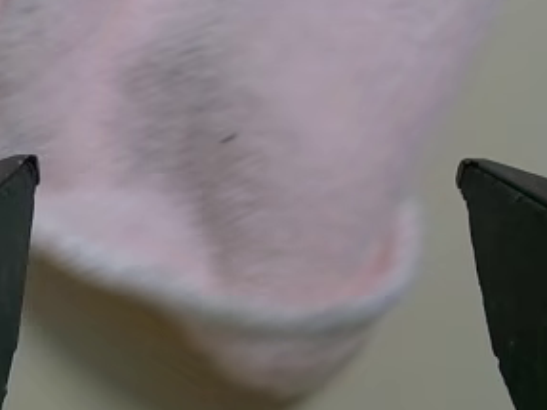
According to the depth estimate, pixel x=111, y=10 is 22cm from the camera.
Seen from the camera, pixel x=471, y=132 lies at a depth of 20cm.
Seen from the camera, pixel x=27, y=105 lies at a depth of 20cm.
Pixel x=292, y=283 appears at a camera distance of 18cm.
